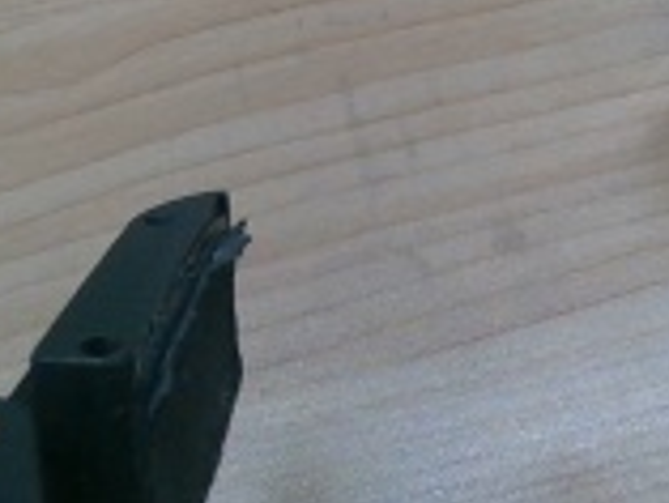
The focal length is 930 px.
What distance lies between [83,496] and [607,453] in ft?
0.297

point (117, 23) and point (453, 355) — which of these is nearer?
point (453, 355)

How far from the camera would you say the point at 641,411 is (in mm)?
142

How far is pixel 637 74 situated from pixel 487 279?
0.170 ft

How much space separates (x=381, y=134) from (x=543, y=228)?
0.112 feet

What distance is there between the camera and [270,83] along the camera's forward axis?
0.575 ft

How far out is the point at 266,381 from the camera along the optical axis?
0.149 meters

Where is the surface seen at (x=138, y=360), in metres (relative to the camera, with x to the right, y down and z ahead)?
(-0.015, 0.008, 0.072)

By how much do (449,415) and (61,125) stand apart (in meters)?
0.090

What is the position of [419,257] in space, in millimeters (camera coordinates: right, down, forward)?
(15, 1, 157)

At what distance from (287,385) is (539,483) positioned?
0.041 metres

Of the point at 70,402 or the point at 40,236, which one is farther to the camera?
the point at 40,236

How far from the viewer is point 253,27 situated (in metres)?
0.182

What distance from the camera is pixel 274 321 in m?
0.153

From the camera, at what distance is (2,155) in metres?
0.173

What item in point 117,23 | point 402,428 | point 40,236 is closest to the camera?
point 402,428

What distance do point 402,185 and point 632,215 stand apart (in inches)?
1.58

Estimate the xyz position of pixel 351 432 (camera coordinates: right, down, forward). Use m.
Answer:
(0.003, 0.028, 0.144)

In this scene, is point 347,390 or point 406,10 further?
point 406,10

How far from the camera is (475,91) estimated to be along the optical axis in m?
0.171

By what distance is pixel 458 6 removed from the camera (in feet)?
0.593

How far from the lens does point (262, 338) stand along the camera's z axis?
0.499ft

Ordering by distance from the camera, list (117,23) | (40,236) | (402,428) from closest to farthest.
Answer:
(402,428), (40,236), (117,23)
